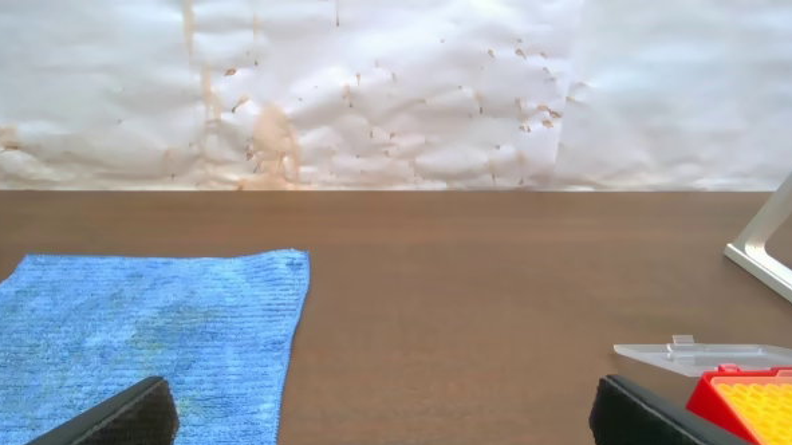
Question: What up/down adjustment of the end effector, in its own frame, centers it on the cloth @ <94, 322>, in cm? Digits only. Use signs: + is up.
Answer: -15.1

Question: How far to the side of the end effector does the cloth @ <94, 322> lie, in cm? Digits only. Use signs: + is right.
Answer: -25.1

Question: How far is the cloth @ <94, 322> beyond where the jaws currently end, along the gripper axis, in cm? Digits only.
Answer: 21.2

